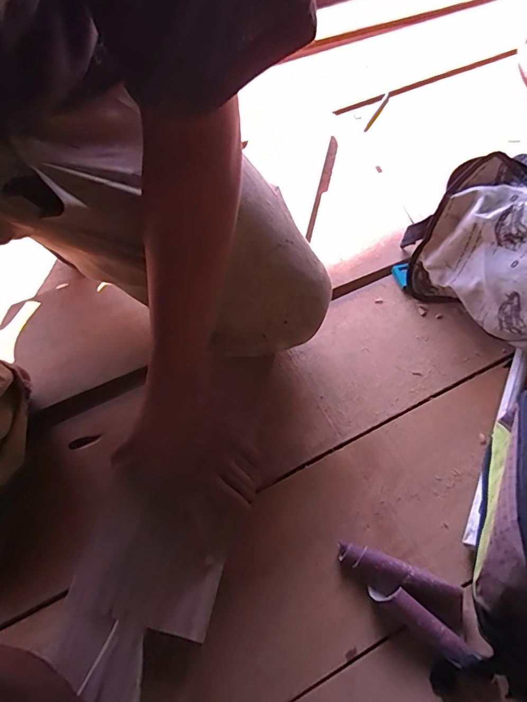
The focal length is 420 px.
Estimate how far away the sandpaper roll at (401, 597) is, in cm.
44.2
